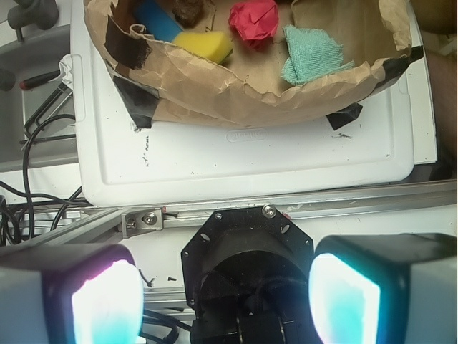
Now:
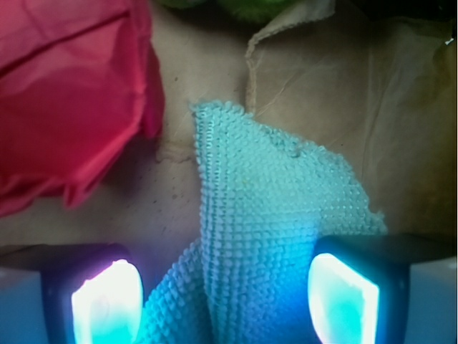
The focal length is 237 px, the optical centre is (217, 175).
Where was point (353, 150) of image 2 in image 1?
[330, 27]
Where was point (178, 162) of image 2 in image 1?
[278, 43]
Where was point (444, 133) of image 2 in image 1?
[356, 13]
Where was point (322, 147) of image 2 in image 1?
[319, 28]
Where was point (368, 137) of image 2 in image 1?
[335, 22]
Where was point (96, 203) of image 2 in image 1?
[259, 57]
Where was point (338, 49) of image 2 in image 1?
out of view
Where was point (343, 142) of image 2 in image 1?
[327, 26]
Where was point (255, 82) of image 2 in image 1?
[295, 15]
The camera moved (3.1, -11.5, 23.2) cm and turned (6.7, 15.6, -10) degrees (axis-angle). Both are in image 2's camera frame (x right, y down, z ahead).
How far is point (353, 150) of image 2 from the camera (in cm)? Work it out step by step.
Match in image 1: (330, 27)
Lens distortion: too large to triangulate
Estimated depth ~ 8.9 cm
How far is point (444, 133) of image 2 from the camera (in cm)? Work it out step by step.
Match in image 1: (356, 13)
Lens distortion: too large to triangulate
Estimated depth ~ 7.5 cm
